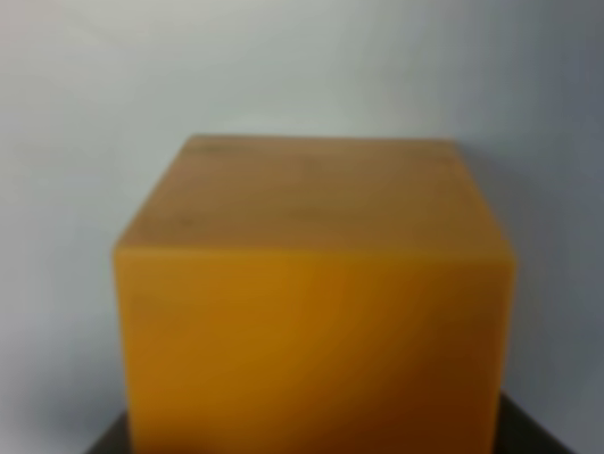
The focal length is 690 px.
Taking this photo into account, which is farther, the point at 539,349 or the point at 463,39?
the point at 539,349

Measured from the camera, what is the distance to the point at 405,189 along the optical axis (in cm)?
9.4

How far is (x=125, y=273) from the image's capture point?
80 mm

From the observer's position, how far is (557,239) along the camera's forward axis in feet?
0.38

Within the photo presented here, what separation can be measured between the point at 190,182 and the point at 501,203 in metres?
0.05

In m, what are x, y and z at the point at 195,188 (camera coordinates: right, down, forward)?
(-0.015, -0.005, 0.094)

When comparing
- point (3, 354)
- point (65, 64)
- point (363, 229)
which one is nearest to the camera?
point (363, 229)

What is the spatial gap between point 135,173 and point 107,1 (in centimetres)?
2.7

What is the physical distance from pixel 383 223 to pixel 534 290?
46 millimetres

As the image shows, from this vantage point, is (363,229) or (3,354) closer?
(363,229)

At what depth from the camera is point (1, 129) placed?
11.0cm

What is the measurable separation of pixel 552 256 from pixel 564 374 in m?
0.02

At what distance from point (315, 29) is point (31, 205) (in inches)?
2.17

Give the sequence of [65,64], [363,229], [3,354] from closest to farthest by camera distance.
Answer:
[363,229]
[65,64]
[3,354]

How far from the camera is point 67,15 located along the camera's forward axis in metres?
0.10

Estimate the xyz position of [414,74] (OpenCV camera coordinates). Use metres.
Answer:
(0.017, -0.023, 0.105)

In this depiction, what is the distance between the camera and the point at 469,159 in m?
0.11

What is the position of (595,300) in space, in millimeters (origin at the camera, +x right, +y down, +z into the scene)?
(49, 12, 119)

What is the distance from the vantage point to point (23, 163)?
0.11 metres

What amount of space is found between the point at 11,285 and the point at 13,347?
0.042ft

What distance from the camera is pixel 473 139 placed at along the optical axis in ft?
0.36

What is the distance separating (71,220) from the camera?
0.381 feet
